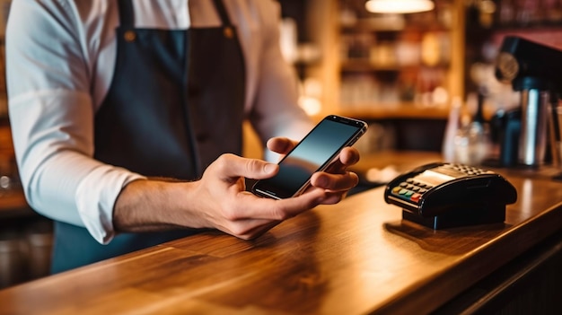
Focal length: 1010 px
- dist the shirt cuff located at column 101, row 199 to the smartphone located at column 311, row 156? No need to be exact.
- 274 millimetres
- I'd like the distance from the camera to the shirt cuff. No need to be exact.
- 1213 millimetres
